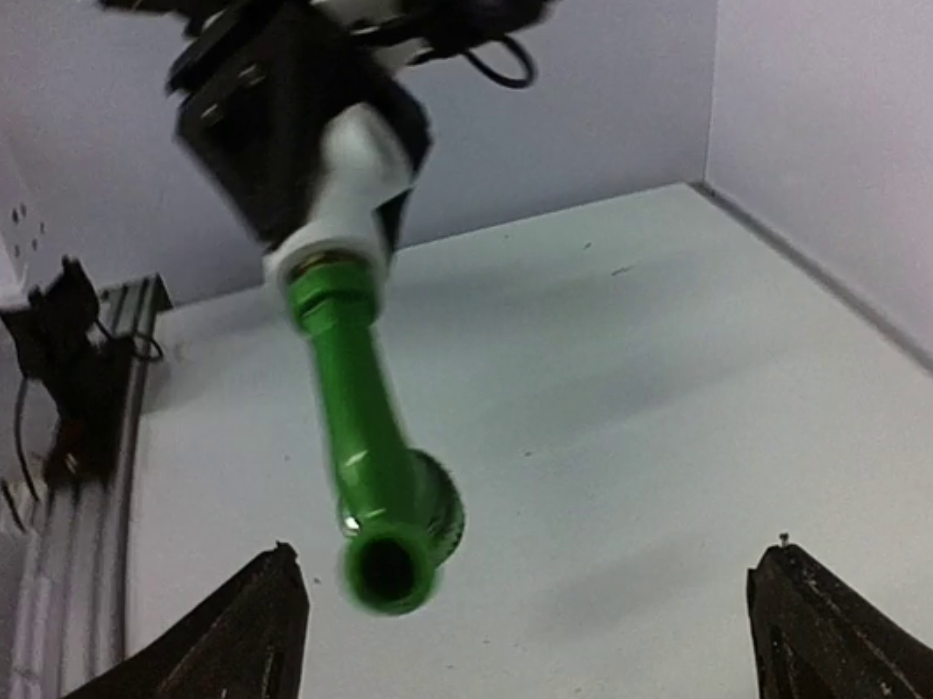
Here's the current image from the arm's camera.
Prompt: how far is the hand from the green tap at [401, 511] at the finger tips
I need it in cm.
Response: I'd put it at 4.9 centimeters.

